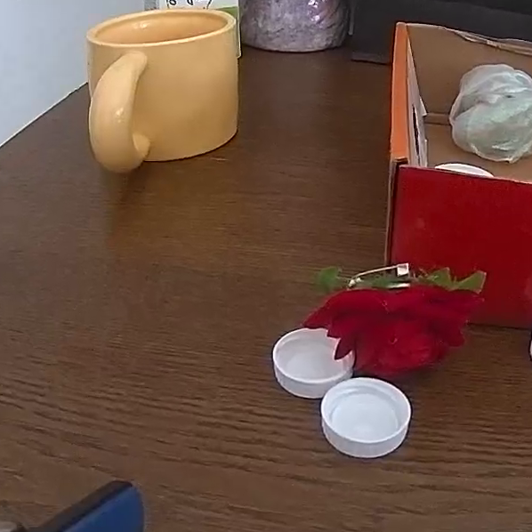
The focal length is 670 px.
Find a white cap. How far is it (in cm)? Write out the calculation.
Location: (366, 417)
Edge pixels: (321, 417), (410, 417)
Span in pixels = 410 − 321 = 89 px
Physical span ≈ 3.0 cm
Distance = focal length × physical span ÷ span in pixels = 670 × 3.0 ÷ 89 = 22.6 cm
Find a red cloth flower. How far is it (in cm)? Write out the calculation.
Location: (395, 328)
Edge pixels: (390, 288), (395, 373)
Span in pixels = √((395 − 390)² + (373 − 288)²) = 85 px
Physical span ≈ 3.0 cm
Distance = focal length × physical span ÷ span in pixels = 670 × 3.0 ÷ 85 = 23.6 cm
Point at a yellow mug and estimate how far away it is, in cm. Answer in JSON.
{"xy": [163, 71], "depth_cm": 34.7}
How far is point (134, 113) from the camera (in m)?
0.359
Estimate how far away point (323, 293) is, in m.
0.290
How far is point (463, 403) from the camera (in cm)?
24.2
